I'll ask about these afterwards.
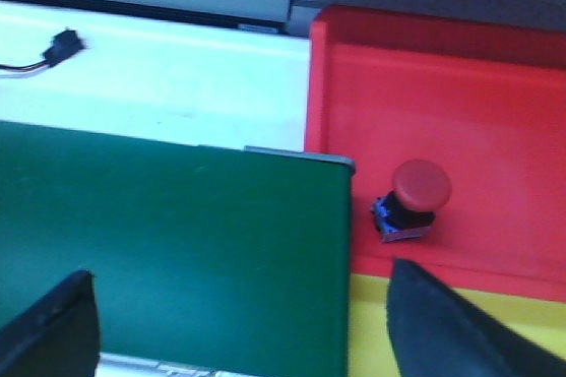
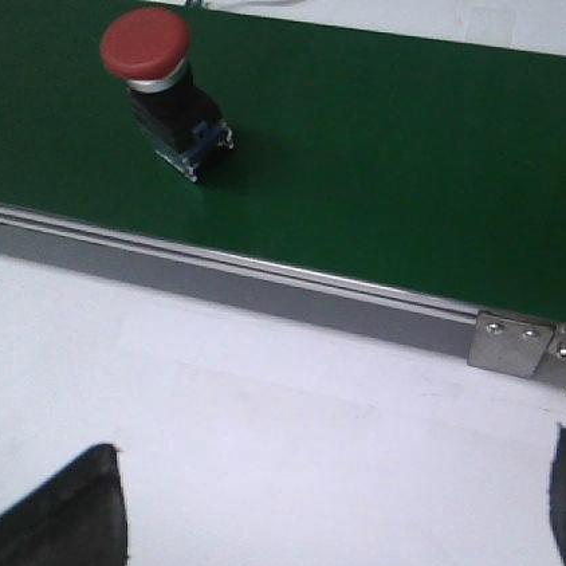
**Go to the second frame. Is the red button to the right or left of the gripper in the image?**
left

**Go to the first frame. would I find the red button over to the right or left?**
right

